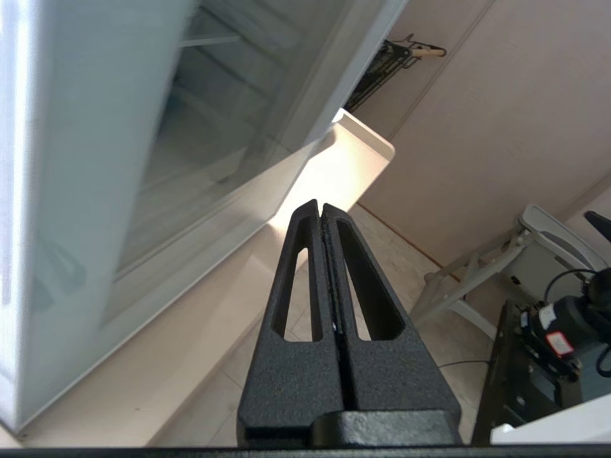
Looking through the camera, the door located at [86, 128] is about 0.5 feet away.
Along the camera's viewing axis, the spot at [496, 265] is 5.3 feet out.
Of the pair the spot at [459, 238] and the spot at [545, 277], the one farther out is the spot at [459, 238].
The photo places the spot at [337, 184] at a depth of 2.4 feet.
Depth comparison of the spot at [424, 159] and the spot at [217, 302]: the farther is the spot at [424, 159].
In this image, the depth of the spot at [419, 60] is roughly 6.0 feet.
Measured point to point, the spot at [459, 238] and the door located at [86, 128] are 7.0 feet apart.
